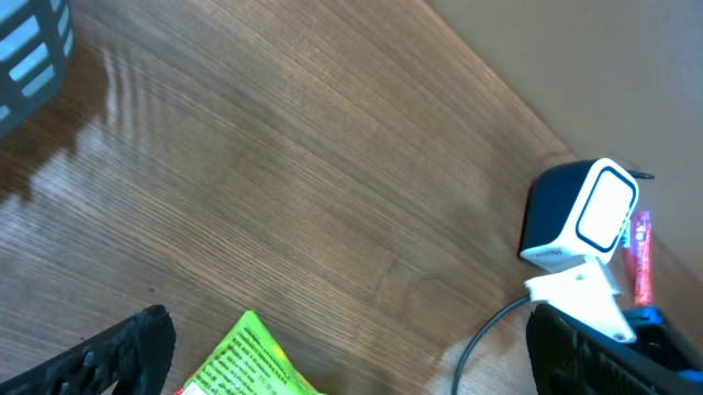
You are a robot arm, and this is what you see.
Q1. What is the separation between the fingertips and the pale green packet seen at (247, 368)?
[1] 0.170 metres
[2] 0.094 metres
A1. 1

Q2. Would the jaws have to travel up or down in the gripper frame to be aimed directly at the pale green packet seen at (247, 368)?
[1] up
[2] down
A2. 2

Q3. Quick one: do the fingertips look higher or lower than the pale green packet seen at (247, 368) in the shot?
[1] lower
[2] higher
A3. 2

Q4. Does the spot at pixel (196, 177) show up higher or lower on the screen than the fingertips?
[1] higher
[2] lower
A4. 1

